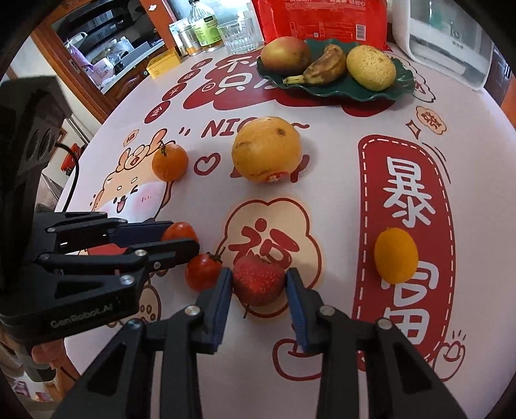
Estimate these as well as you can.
Input: Would a person facing the camera need to reach to their right to get the dark green plate near 400,84?
(A) yes (B) no
Output: B
Input: If each half of the frame held a separate inventory, which half's inventory, right or left, would contain the dark green plate near 400,84?
(A) left (B) right
Output: B
Input: Suppose a depth sensor read the red strawberry near 259,279 as exactly as far away as the apple, and the reading for the apple was accurate. Was the reading for the red strawberry near 259,279 too high or too low?
(A) too high (B) too low
Output: A
Input: If you spun the picture half a turn, which of the brown-spotted banana or the red strawberry near 259,279 would sit lower in the frame?
(A) the red strawberry (B) the brown-spotted banana
Output: B
